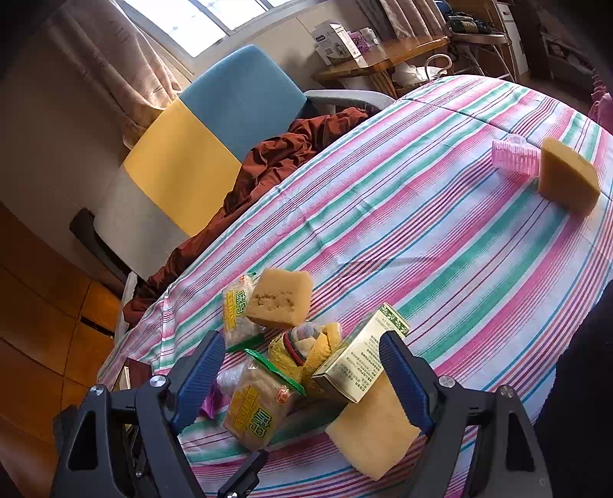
> Tell me which of the spot at pixel (305, 367) and the spot at pixel (369, 106) is more distant from the lens.
the spot at pixel (369, 106)
> Which object, the spot at pixel (435, 303) or the spot at pixel (186, 213), has more distance to the camera?
the spot at pixel (186, 213)
> From where this photo was taken, how far away is the spot at pixel (444, 231), in cm?
20.1 cm
